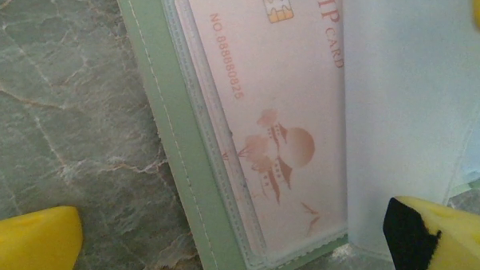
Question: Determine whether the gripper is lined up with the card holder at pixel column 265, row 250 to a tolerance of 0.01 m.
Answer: no

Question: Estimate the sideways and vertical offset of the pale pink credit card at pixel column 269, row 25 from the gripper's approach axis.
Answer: right: 1.2 cm; up: 4.9 cm

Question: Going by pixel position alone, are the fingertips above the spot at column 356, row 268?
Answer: yes

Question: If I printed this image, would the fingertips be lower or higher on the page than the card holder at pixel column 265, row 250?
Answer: higher

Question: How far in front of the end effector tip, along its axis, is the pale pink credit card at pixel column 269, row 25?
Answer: 3.1 cm

